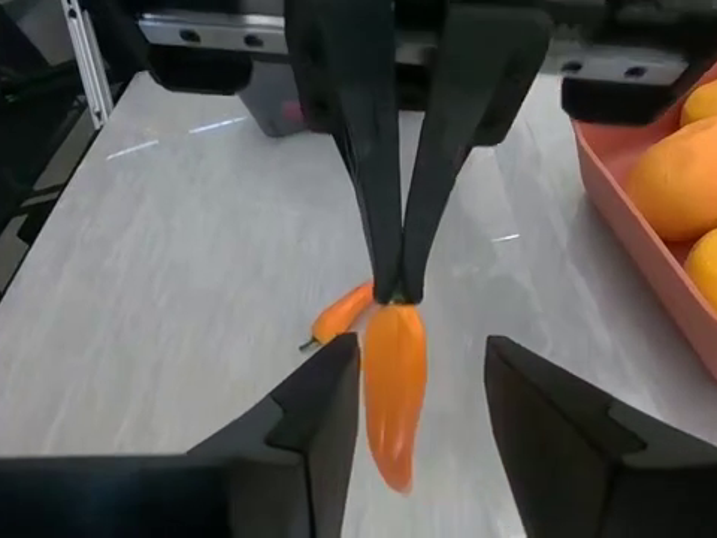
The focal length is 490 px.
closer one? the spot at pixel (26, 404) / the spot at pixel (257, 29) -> spot at pixel (257, 29)
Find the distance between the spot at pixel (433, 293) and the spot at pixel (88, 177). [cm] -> 40.0
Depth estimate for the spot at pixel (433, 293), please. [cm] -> 29.1
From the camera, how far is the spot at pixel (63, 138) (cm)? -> 262.2
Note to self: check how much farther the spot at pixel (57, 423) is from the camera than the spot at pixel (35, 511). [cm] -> 27.5
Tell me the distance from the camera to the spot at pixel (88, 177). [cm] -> 50.5
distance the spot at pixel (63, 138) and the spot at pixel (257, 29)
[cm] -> 297.3
